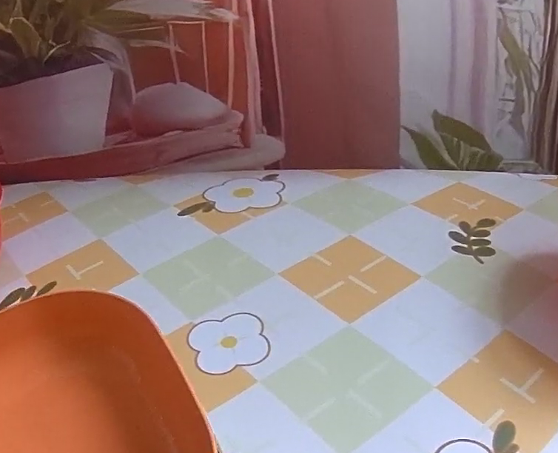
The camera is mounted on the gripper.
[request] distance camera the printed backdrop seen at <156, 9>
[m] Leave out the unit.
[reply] 0.459
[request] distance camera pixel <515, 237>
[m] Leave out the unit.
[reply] 0.331
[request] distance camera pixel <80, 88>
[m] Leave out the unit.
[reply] 0.498
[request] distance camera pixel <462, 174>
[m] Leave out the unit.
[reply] 0.419
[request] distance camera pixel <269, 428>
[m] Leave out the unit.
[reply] 0.226
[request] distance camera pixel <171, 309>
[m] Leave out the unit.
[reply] 0.295
